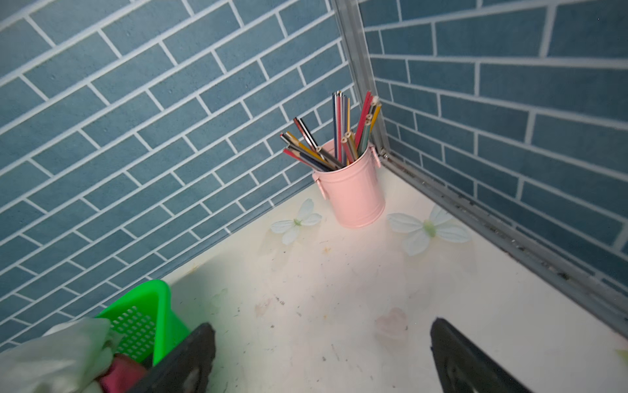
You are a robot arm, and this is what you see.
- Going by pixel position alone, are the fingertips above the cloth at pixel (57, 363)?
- Yes.
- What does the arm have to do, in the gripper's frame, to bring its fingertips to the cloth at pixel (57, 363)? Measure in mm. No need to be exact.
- It's 252 millimeters left, 136 millimeters down and 67 millimeters forward.
